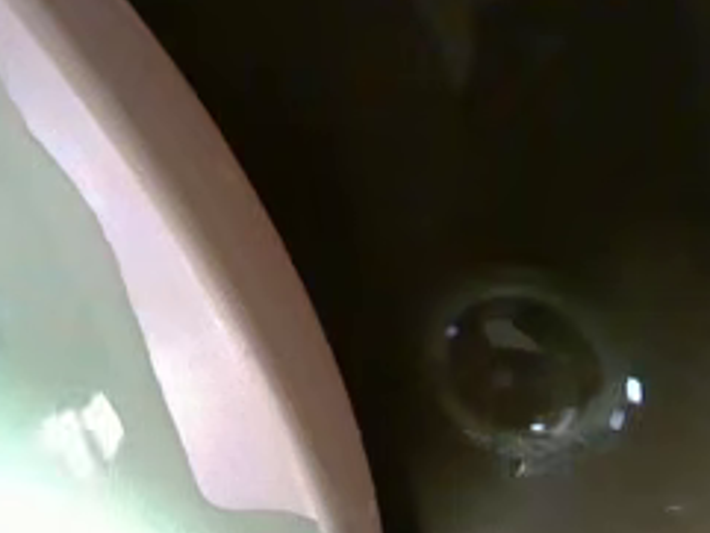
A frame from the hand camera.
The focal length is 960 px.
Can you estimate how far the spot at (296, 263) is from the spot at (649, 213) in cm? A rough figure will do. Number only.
3
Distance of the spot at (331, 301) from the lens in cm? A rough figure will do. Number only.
9
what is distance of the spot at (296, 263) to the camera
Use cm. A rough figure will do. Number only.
9
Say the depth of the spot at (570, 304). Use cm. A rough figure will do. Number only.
8
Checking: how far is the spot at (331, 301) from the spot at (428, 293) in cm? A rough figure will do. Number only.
1
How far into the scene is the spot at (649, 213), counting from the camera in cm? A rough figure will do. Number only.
7
